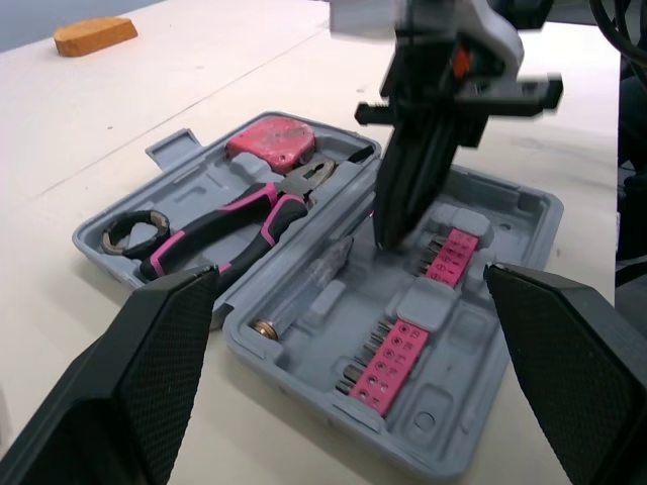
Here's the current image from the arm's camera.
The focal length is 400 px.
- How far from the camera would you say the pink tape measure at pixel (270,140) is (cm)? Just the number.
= 31.5
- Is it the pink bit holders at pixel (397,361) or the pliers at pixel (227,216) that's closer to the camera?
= pink bit holders
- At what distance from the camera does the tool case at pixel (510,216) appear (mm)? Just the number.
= 252
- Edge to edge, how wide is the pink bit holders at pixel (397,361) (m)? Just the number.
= 0.016
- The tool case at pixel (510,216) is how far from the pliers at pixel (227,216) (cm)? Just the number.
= 17.9
